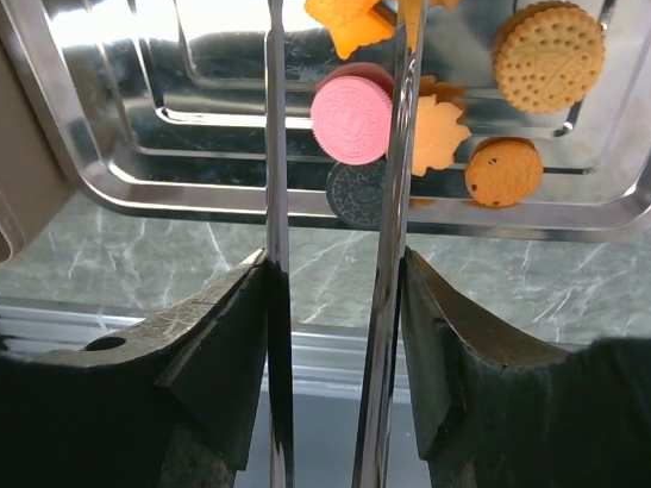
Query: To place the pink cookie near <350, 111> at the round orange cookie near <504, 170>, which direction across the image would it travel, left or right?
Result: right
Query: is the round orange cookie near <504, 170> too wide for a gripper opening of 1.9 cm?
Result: Yep
